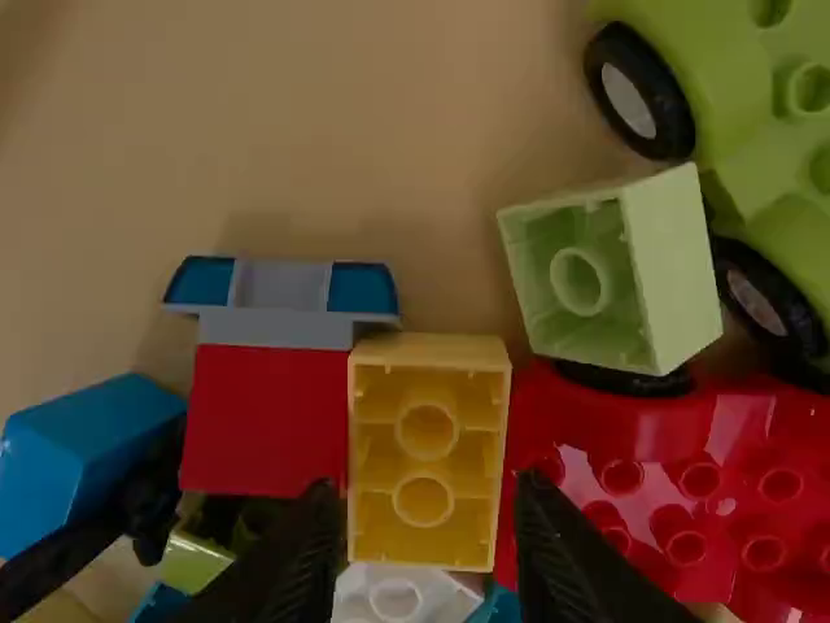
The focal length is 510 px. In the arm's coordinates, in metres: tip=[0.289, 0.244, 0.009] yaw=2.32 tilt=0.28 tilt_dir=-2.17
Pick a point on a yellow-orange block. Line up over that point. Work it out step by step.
Yellow-orange block: at (428, 421)
Where the gripper would land: (430, 481)
Gap right in the picture ≈ 0.000 m
Gap up in the picture ≈ 0.011 m
Picture right, in the arm's axes = (cos(yaw), sin(yaw)) = (cos(2.32), sin(2.32)) = (-0.681, 0.732)
Picture up, in the arm's axes = (-sin(yaw), cos(yaw)) = (-0.732, -0.681)
Move = gap right * picture right + gap up * picture up = 0.000 * (-0.681, 0.732) + 0.011 * (-0.732, -0.681) = (-0.008, -0.007) m
New position = tip + move = (0.289, 0.244) + (-0.008, -0.007) = (0.281, 0.237) m
Distance to move = sqrt((-0.008)^2 + (-0.007)^2) = 0.011 m
Already lined up (within 0.02 m)? 0.011 < 0.02, so yes
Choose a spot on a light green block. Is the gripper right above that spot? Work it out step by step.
Light green block: at (616, 273)
Where the gripper would land: (430, 481)
Gap right in the picture ≈ 0.033 m
Gap up in the picture ≈ 0.043 m
Picture right, in the arm's axes = (cos(yaw), sin(yaw)) = (cos(2.32), sin(2.32)) = (-0.681, 0.732)
Picture up, in the arm's axes = (-sin(yaw), cos(yaw)) = (-0.732, -0.681)
Move = gap right * picture right + gap up * picture up = 0.033 * (-0.681, 0.732) + 0.043 * (-0.732, -0.681) = (-0.054, -0.005) m
New position = tip + move = (0.289, 0.244) + (-0.054, -0.005) = (0.235, 0.239) m
Distance to move = sqrt((-0.054)^2 + (-0.005)^2) = 0.054 m
Lined up (within 0.02 m)? 0.054 >= 0.02, so no
